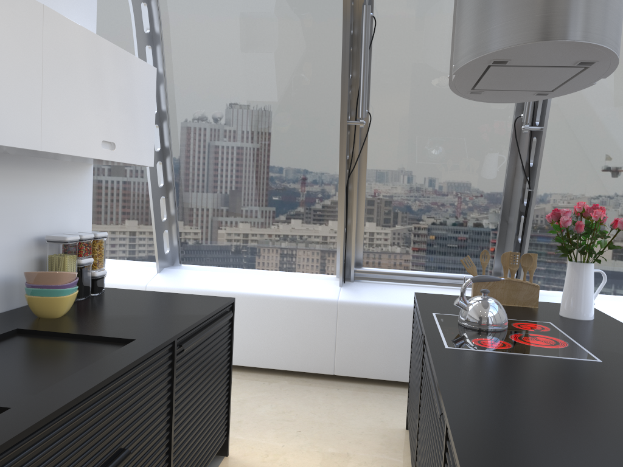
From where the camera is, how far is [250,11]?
397cm

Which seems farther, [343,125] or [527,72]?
[343,125]

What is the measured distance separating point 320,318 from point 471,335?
1956 millimetres

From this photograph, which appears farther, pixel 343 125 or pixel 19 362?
pixel 343 125

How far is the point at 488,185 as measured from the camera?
4.14 metres

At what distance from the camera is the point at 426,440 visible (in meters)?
1.97

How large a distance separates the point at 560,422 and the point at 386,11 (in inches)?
126

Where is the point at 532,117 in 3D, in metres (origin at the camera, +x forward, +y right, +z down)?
(3.71, 1.52, -0.80)

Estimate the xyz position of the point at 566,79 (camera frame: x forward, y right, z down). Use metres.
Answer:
(2.23, 1.05, -0.63)

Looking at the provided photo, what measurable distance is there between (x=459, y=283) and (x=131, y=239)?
9.34 ft

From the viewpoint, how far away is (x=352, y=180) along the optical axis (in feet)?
14.0

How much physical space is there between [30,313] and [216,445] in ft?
3.59

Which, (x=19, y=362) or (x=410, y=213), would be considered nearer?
(x=19, y=362)

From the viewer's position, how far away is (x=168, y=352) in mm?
2016

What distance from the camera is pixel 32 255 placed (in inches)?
96.5

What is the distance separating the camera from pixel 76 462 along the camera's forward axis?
144cm

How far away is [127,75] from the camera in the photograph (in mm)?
2520

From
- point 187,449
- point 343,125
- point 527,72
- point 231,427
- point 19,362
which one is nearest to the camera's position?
point 19,362

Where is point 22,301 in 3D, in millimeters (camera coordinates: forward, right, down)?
(2403, -1286, 302)

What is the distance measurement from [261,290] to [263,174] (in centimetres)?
94

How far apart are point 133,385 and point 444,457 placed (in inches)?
38.9

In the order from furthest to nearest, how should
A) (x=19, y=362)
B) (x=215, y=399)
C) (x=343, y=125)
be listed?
(x=343, y=125)
(x=215, y=399)
(x=19, y=362)

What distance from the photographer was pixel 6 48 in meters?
1.74
